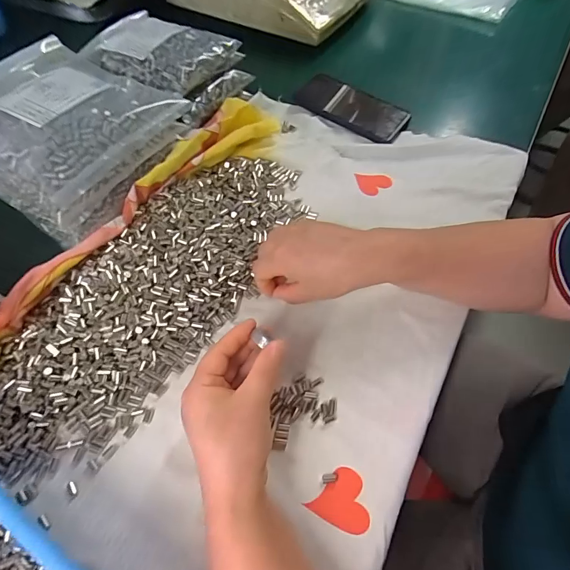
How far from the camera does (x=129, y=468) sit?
0.309 meters

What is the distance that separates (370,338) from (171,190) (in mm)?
288

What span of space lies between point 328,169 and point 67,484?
431 mm

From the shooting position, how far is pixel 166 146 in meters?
0.450

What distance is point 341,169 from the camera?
49.6 centimetres

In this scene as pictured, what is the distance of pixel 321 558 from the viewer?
278 millimetres

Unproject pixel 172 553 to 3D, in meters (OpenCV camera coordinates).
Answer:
(-0.081, 0.194, 0.276)

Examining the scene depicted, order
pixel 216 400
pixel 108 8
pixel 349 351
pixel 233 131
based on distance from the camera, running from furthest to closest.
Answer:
pixel 108 8
pixel 233 131
pixel 349 351
pixel 216 400

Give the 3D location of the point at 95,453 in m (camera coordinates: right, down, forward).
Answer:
(-0.156, 0.139, 0.315)

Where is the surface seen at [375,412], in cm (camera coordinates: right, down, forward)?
(7.9, 11.1, 33.4)

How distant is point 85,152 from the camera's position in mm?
372

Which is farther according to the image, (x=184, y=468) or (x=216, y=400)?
(x=184, y=468)

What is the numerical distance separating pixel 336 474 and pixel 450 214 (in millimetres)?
320

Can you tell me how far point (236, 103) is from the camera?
1.656 ft

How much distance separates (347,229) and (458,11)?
674 millimetres

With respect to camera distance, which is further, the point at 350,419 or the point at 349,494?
the point at 350,419

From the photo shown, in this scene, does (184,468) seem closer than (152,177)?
Yes

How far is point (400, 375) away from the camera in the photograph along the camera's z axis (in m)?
0.352

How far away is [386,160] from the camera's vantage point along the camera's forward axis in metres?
0.503

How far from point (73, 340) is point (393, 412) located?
0.965 feet

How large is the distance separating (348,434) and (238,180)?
0.316m

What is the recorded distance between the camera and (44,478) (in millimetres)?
304

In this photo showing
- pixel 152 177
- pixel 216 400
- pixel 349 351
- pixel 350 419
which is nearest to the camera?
pixel 216 400
